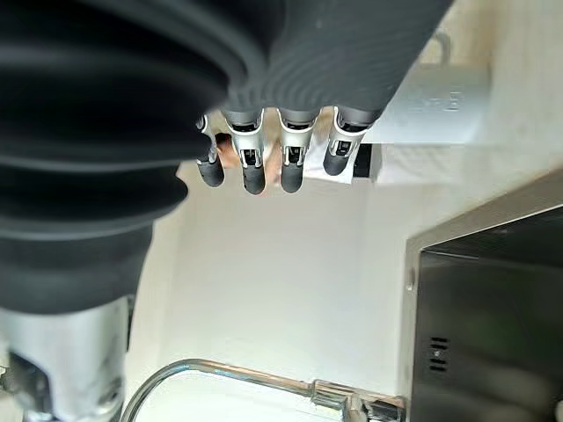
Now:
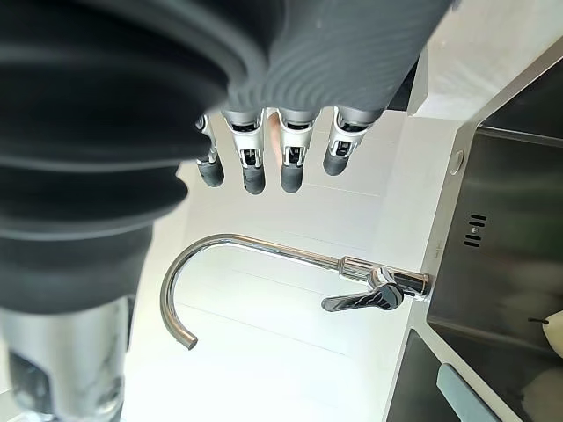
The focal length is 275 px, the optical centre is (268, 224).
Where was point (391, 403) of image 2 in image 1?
out of view
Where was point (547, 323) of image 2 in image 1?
out of view
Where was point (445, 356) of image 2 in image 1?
out of view
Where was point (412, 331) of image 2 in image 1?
out of view
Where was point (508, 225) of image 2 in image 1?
[469, 346]
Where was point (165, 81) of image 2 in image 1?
on the gripper
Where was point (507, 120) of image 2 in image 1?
[446, 250]
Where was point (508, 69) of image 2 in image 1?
[439, 201]
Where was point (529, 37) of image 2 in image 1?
[453, 179]
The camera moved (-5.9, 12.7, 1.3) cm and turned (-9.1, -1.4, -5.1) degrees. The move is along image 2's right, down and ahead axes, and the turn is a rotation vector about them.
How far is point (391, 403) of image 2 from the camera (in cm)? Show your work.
Same point in image 1: out of view, so can't triangulate
Estimated depth ≈ 46.1 cm
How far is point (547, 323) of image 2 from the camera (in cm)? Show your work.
Same point in image 1: out of view, so can't triangulate
Estimated depth ≈ 33.7 cm
